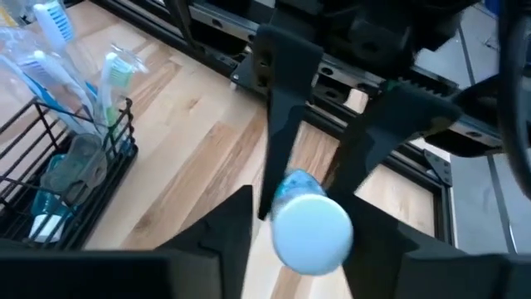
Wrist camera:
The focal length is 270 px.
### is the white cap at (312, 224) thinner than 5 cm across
yep

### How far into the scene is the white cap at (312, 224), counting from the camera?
about 7.1 cm

